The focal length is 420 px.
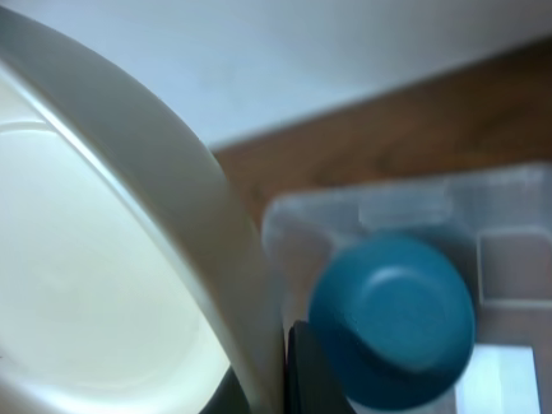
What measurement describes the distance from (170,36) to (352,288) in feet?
1.106

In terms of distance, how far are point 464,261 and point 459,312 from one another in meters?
0.069

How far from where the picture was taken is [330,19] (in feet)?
1.381

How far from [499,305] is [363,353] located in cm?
14.4

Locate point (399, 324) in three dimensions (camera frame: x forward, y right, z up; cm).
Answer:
(42.7, 12.8, -12.1)

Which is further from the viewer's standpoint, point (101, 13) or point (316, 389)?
point (101, 13)

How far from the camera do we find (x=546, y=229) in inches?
15.73

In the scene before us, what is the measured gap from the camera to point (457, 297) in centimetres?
39.5

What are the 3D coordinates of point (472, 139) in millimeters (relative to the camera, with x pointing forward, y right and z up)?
(472, 225, 78)

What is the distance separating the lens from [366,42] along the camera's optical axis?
1.487 ft

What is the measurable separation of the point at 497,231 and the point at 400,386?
0.611 ft

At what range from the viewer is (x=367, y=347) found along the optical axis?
43.6 cm

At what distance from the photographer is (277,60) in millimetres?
484

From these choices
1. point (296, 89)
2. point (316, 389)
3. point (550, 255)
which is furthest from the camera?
point (296, 89)

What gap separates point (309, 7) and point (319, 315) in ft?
1.014

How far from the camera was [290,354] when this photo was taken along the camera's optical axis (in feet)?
0.247

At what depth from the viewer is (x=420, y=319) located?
0.419m

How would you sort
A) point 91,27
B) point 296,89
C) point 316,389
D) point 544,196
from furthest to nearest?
point 296,89
point 91,27
point 544,196
point 316,389

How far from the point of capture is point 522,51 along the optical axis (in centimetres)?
46.4

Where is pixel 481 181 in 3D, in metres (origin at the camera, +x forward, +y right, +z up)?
(0.337, 0.168, 0.021)

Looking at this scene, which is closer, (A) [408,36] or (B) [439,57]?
(A) [408,36]

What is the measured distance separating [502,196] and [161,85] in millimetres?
417

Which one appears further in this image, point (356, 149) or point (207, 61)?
point (356, 149)
